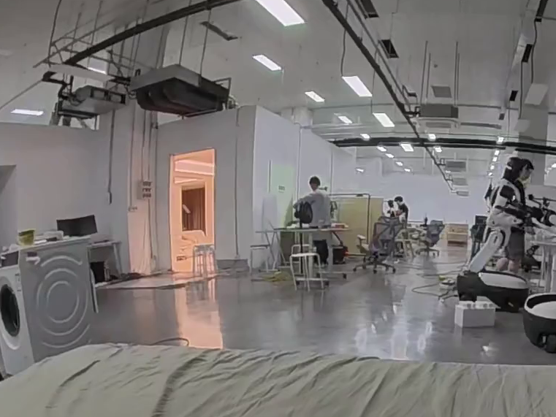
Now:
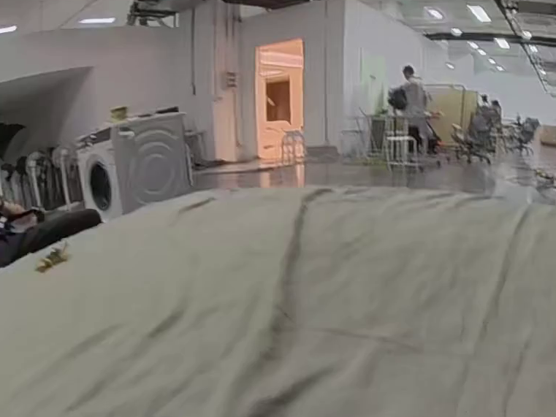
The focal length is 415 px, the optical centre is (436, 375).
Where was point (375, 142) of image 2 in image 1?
[284, 256]
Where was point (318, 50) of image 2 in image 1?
[230, 160]
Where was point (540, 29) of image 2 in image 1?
[441, 131]
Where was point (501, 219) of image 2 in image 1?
[353, 399]
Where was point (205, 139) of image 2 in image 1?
[120, 250]
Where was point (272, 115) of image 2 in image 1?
[188, 223]
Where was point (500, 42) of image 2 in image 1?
[405, 146]
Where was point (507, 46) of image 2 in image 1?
[411, 149]
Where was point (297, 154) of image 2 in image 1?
[209, 268]
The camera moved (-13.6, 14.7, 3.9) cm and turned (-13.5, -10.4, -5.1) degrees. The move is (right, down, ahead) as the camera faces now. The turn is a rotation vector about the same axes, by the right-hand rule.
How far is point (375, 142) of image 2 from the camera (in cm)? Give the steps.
Match in image 1: (284, 256)
Lens distortion: too large to triangulate
Depth by eye ≈ 613.3 cm
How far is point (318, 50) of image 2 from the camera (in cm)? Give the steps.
Match in image 1: (230, 160)
Lens distortion: too large to triangulate
Depth by eye ≈ 535.3 cm
